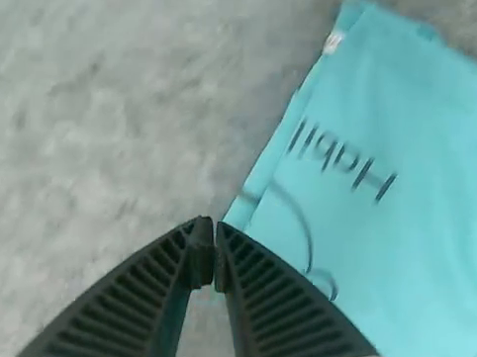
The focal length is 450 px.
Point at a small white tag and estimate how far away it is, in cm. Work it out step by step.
Location: (335, 37)
Edges: (324, 53), (339, 32)
Apparent size = √((339 − 324)² + (53 − 32)²) = 26 px
True size ≈ 1.2 cm
Depth = focal length × true size / apparent size = 450 × 1.2 / 26 = 20.8 cm
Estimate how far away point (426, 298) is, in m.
0.232
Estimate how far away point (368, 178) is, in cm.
22.1
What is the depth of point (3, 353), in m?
0.263
